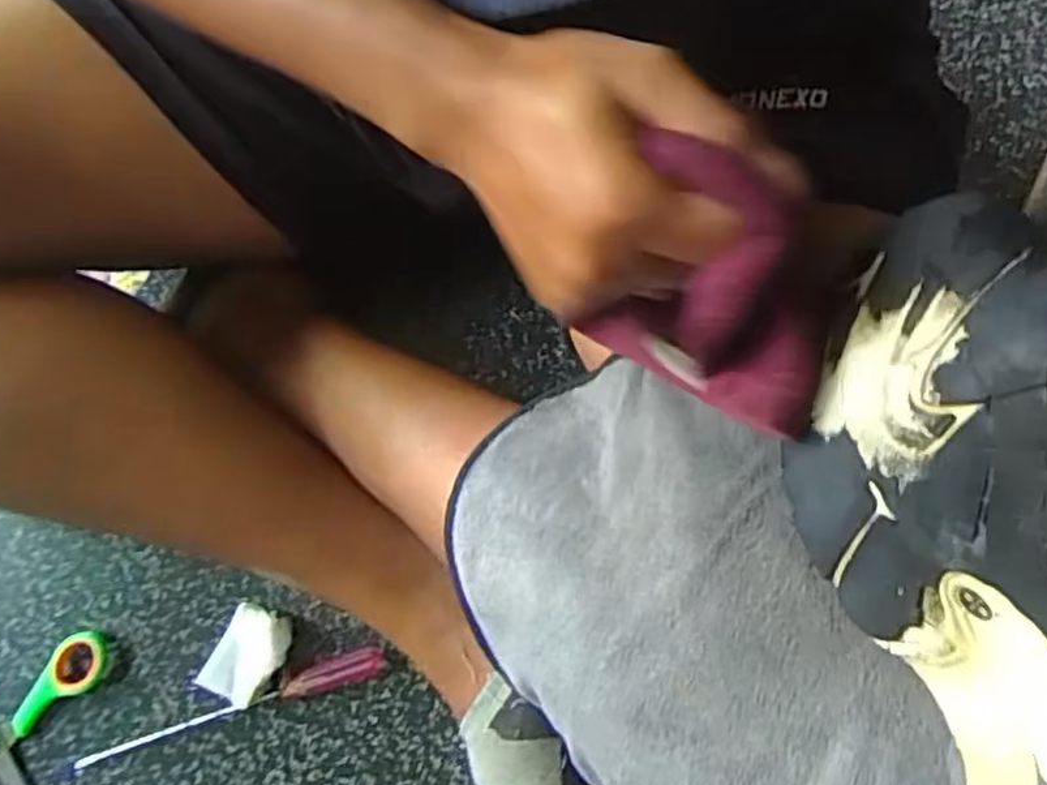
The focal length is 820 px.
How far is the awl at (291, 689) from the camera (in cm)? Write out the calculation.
Edge pixels: (77, 760), (388, 661)
True size ≈ 19.0 cm
Apparent size = √((388 − 77)² + (760 − 661)²) = 326 px
Distance from the camera = focal length × true size / apparent size = 820 × 19.0 / 326 = 47.8 cm
